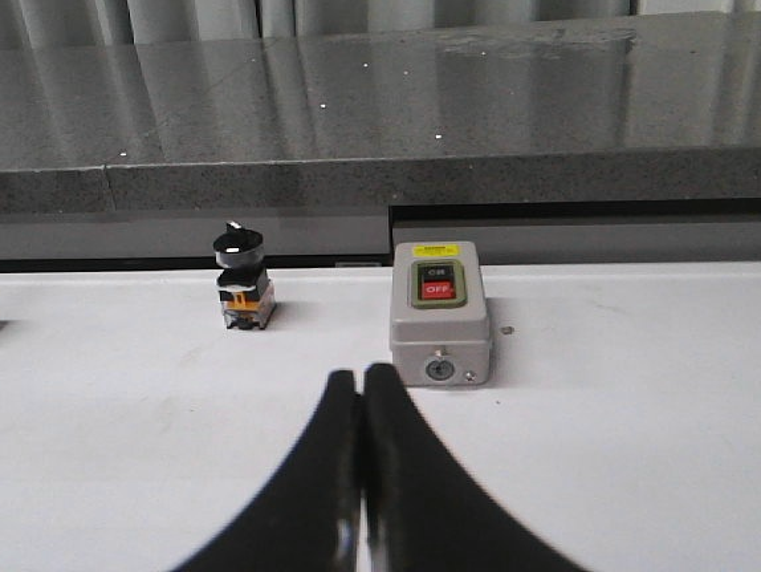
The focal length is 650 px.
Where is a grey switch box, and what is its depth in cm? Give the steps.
Position in the image: (439, 315)
Opposite edges: (390, 313), (489, 313)
Size in the image = 489 - 390 = 99 px
True size: about 5.7 cm
Depth = focal length * true size / size in the image = 650 * 5.7 / 99 = 37.4 cm
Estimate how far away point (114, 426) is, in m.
0.385
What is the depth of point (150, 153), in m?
0.540
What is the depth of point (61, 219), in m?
0.552
